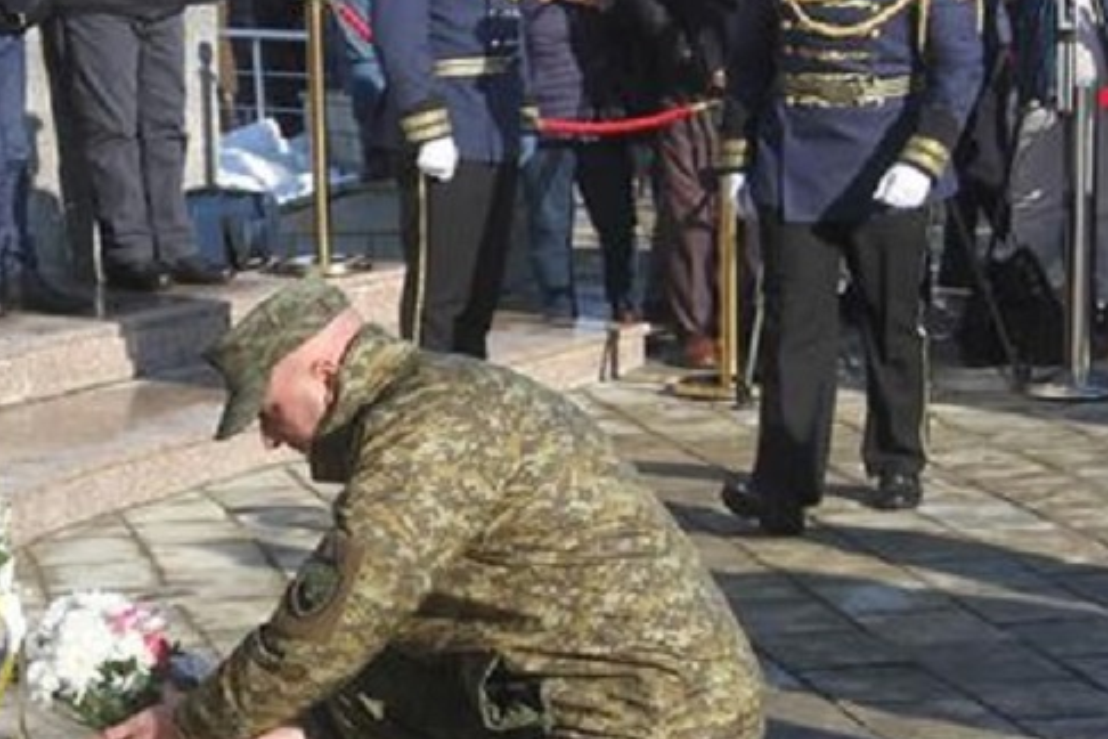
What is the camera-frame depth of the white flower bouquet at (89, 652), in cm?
579.3
